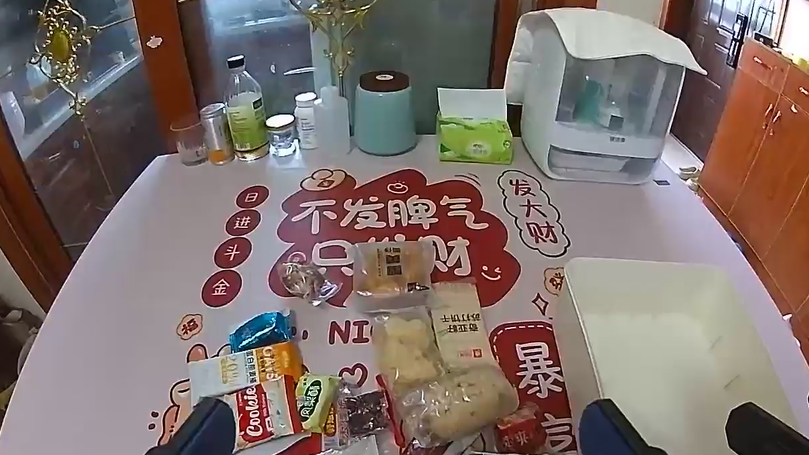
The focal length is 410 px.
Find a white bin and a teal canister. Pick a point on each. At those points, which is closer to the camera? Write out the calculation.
White bin: pixel (659, 338), depth ~ 43.5 cm
Teal canister: pixel (384, 126), depth ~ 67.0 cm
Depths: 43.5 < 67.0
Answer: white bin
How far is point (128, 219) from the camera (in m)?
0.60
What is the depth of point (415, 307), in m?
0.44
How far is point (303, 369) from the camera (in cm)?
41.0
